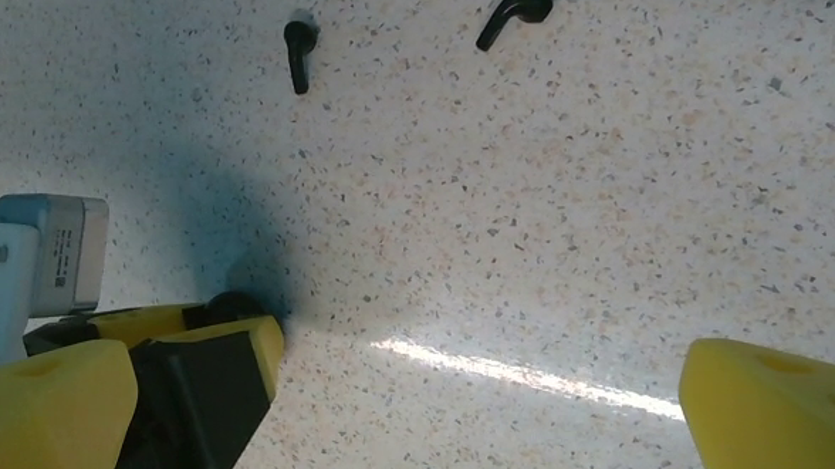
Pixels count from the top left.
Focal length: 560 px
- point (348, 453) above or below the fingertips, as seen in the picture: below
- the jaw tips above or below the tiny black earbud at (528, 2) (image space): below
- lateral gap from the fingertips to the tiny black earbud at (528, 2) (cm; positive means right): 4.5
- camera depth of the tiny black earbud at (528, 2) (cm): 19.9
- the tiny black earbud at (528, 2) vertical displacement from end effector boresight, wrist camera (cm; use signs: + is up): 3.5
